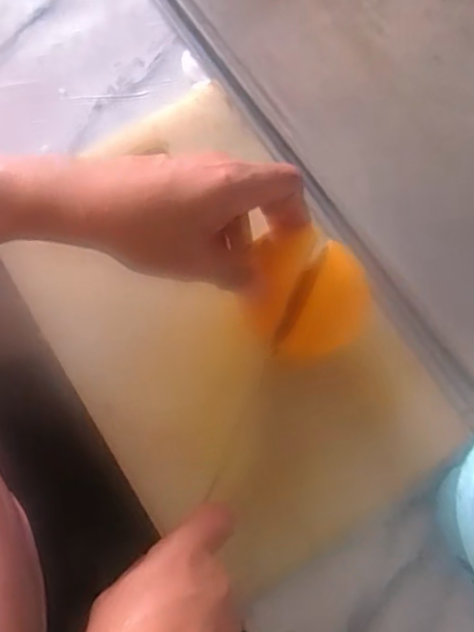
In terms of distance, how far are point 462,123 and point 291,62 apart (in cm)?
13.5

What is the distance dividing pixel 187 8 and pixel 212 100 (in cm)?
8.3

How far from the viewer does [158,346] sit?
1.286 ft

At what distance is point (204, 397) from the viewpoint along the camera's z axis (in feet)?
1.263

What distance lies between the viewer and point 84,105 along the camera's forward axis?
43.2 centimetres

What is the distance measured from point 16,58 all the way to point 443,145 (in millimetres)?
323

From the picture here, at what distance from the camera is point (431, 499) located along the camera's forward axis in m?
0.400

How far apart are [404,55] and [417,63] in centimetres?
1.1

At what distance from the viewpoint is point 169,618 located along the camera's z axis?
0.274m

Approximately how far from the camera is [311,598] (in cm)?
37.8

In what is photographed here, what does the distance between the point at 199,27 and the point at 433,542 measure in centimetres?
38.4

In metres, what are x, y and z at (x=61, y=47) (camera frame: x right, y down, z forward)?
(-0.136, -0.204, 0.441)

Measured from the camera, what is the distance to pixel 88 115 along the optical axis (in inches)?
16.93

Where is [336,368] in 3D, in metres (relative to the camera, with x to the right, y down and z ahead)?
(0.055, 0.031, 0.375)

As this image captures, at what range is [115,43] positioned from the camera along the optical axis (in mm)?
448

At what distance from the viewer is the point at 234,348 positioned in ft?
1.276

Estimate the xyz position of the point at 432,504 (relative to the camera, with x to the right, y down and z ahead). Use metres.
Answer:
(0.116, 0.116, 0.398)
